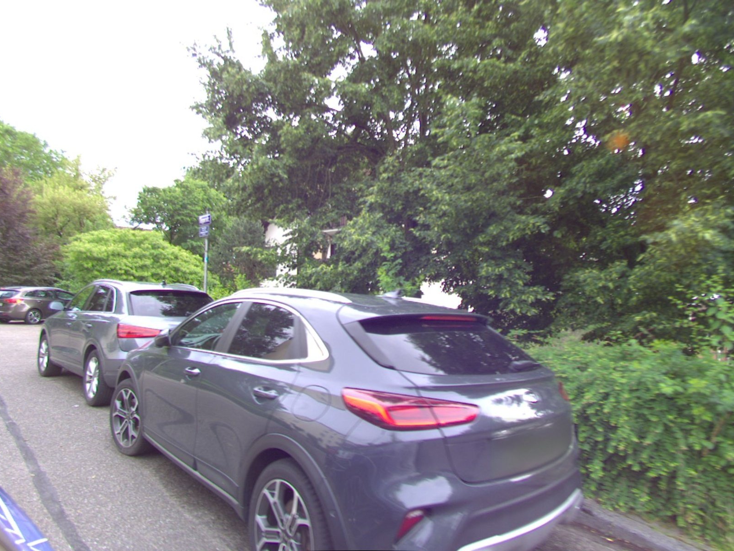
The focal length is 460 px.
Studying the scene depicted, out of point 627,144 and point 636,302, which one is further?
point 636,302

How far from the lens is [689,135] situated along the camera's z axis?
4424 millimetres

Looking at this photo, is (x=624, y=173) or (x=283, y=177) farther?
(x=283, y=177)

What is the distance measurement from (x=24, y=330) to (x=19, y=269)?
15943 millimetres

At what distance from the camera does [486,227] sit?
6.92 meters

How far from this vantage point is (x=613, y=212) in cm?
657

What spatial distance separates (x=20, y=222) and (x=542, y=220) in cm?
3573

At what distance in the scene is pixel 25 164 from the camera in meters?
42.5

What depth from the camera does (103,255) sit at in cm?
1890

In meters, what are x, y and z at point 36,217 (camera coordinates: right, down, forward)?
(-23.67, -4.05, 32.58)

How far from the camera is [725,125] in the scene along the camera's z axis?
4058 millimetres

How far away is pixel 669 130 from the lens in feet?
14.1

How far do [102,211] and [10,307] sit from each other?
19.0m

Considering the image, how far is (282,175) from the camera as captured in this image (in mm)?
7900

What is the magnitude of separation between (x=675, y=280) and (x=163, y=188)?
3867 cm

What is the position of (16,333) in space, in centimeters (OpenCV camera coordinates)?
(-1177, 189, 1529)

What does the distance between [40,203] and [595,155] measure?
3690 centimetres

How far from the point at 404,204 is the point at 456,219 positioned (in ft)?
2.88

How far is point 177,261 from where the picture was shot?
835 inches

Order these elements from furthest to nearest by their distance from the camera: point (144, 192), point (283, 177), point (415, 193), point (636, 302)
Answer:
point (144, 192) → point (283, 177) → point (415, 193) → point (636, 302)

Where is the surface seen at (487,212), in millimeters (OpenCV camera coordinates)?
(1637, -830, 6197)

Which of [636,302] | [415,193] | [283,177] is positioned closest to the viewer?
[636,302]

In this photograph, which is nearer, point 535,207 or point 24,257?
point 535,207
